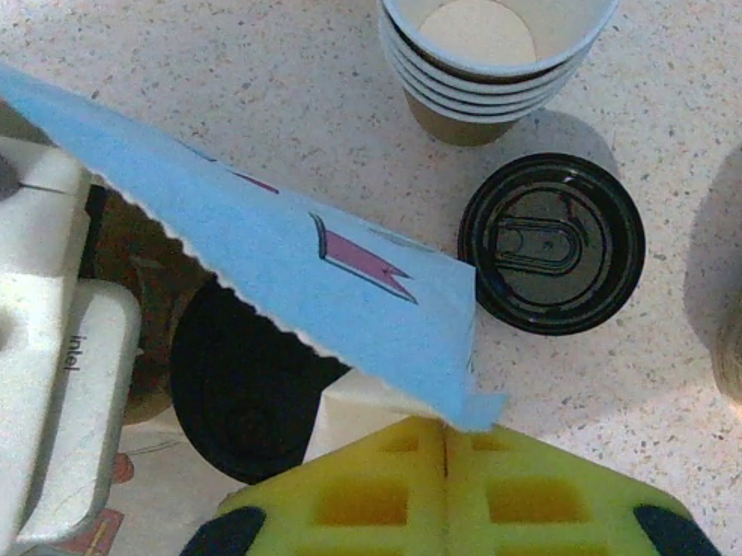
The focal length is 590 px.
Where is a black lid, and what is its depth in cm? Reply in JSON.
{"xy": [550, 234], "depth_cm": 30.5}
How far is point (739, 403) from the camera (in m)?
0.270
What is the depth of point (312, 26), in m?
0.346
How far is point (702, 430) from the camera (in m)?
0.319
